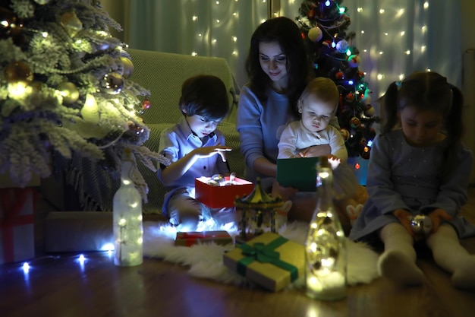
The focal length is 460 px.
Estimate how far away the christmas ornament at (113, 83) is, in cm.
144.3
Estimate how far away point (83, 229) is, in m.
1.457
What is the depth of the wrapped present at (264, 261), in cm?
117.4
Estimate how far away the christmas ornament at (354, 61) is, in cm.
290.6
